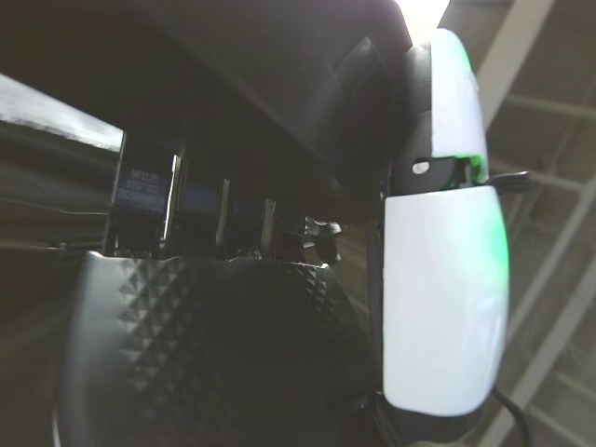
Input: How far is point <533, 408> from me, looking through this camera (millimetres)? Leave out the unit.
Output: 2063
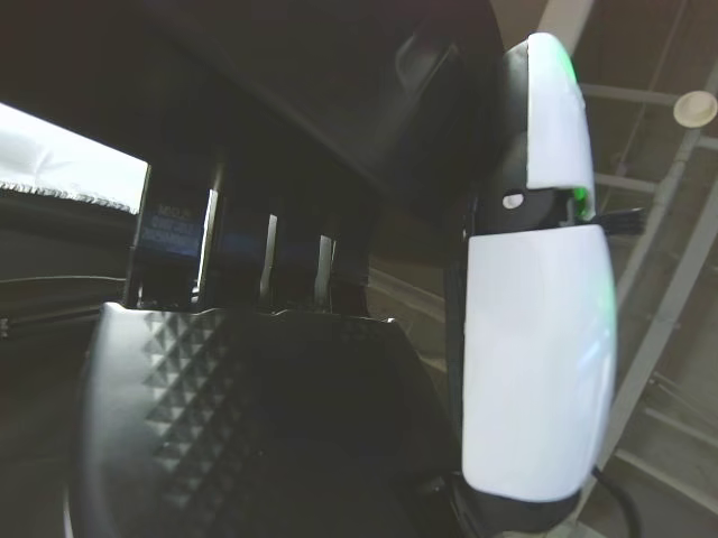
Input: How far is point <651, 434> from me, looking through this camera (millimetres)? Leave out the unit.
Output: 2172
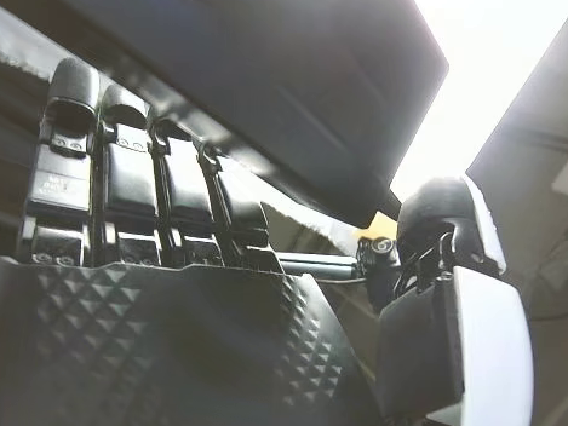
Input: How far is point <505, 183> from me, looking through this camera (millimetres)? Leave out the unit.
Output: 2018
